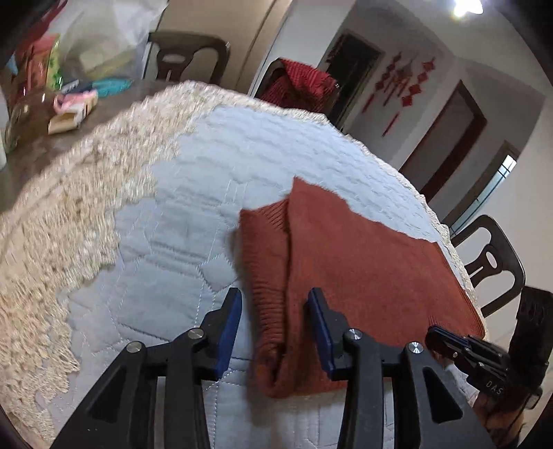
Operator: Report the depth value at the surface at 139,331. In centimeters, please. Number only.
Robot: 9.1
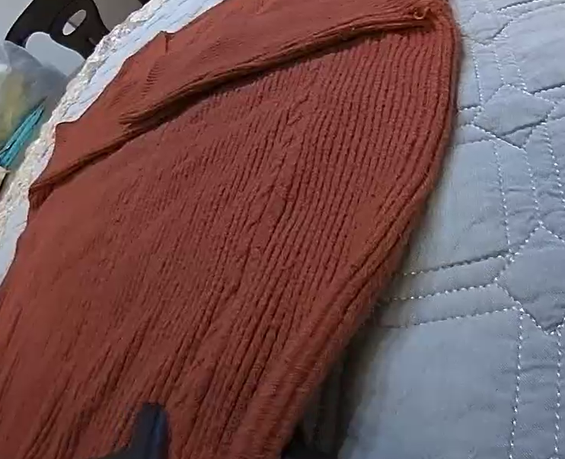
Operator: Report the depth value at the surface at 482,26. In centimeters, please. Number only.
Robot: 17.0
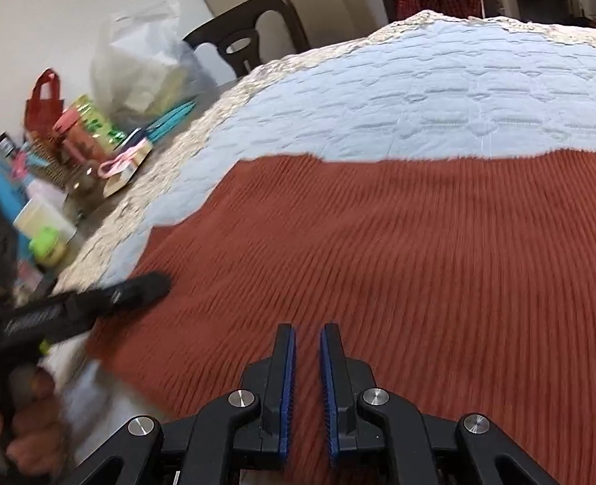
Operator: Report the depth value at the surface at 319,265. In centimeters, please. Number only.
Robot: 15.7
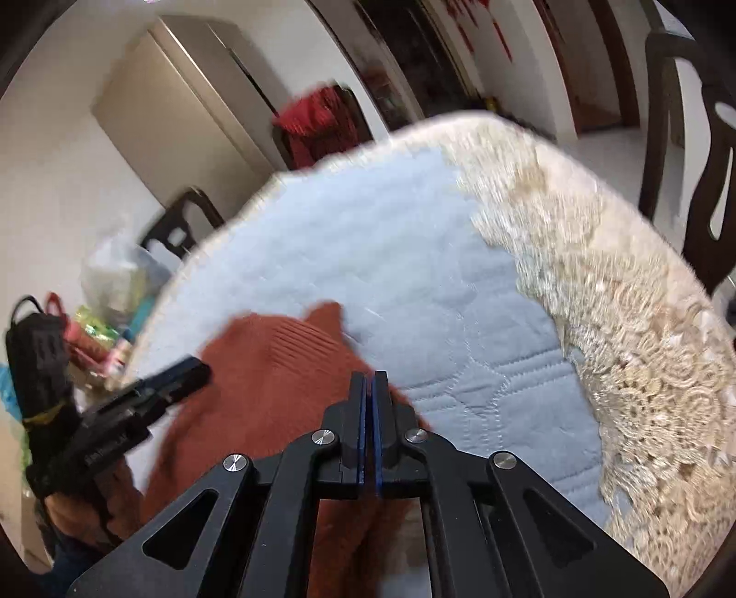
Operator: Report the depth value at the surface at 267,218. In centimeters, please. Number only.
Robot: 45.6
